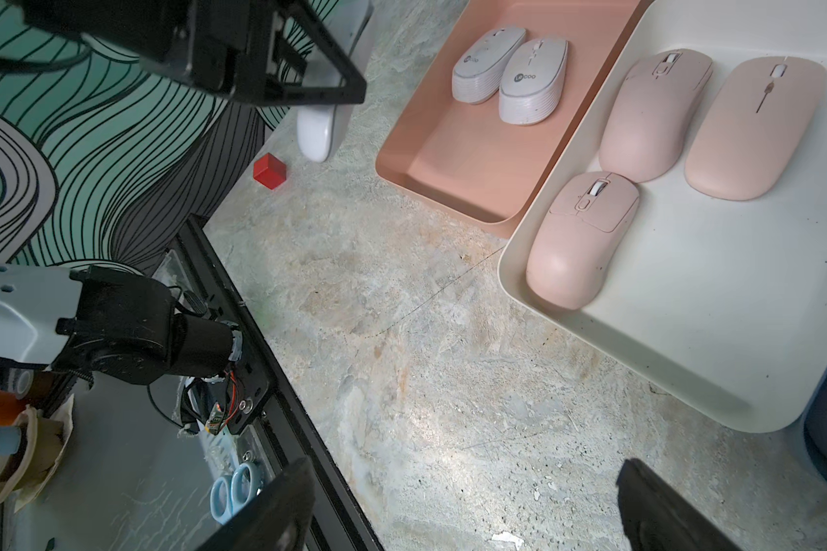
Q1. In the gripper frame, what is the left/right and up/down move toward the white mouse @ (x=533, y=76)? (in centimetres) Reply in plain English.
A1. To line the gripper up with the white mouse @ (x=533, y=76) in its own frame, it should move 6.6 cm to the right and 11.7 cm up.

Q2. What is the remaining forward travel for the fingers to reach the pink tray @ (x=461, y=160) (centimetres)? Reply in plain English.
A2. The remaining forward travel before the fingers are even with the pink tray @ (x=461, y=160) is 31.7 cm.

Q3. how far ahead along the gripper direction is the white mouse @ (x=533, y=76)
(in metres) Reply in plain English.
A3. Along where the gripper points, the separation between its tips and the white mouse @ (x=533, y=76) is 0.298 m.

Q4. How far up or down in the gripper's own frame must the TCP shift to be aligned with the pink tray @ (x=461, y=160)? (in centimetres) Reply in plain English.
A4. The TCP, moving up or down in the end effector's frame to center on the pink tray @ (x=461, y=160), needs to go 4.6 cm up.

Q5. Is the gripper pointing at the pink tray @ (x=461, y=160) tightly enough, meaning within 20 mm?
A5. no

